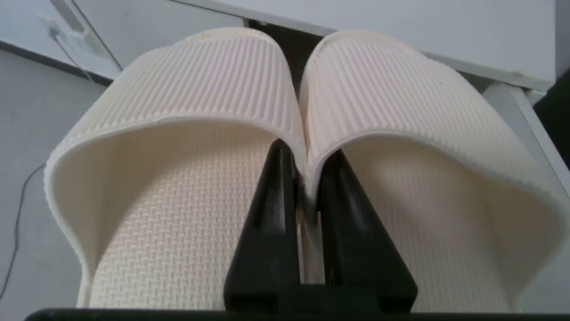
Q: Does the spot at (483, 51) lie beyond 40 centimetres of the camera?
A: No.
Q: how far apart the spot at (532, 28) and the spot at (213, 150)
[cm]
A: 32.2 centimetres.
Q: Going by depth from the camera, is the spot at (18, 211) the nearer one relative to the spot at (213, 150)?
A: No.
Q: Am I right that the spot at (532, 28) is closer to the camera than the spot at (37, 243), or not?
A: Yes.
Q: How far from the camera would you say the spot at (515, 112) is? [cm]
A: 26.0 centimetres.
